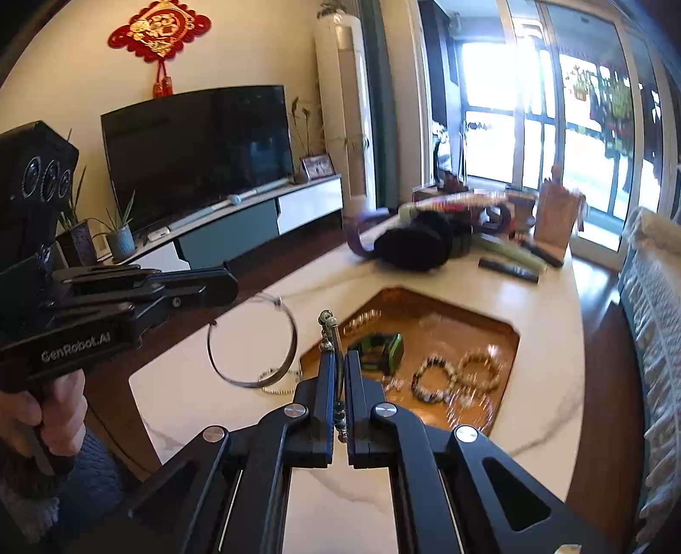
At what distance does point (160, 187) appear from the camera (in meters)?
1.01

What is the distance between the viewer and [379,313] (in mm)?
420

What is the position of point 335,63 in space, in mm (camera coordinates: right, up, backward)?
(-35, 1528, -1423)

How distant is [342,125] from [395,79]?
0.73 metres

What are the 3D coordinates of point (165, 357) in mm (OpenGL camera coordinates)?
(-298, -134, -362)

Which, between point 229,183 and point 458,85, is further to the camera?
point 458,85

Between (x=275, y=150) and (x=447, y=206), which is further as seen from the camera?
(x=275, y=150)

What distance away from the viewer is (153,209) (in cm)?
101.9

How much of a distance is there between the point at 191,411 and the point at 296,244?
154.6cm

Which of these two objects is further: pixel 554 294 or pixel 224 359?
pixel 554 294

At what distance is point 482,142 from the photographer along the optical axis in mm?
2767

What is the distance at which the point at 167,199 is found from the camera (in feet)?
3.49

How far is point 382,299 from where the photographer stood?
1.498 ft

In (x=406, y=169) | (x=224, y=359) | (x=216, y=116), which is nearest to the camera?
(x=224, y=359)

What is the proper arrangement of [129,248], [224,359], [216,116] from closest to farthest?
[224,359]
[129,248]
[216,116]

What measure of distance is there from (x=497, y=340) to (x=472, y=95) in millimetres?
3611

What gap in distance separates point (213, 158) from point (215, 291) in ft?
4.48

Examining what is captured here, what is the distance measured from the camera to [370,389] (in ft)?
0.30

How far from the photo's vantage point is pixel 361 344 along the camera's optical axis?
0.34 m

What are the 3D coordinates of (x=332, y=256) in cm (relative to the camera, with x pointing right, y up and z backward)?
(-1.9, 5.0, -62.8)

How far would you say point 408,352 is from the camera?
1.145 feet

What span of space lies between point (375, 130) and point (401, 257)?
1812 millimetres

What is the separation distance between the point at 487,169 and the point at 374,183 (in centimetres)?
198.9
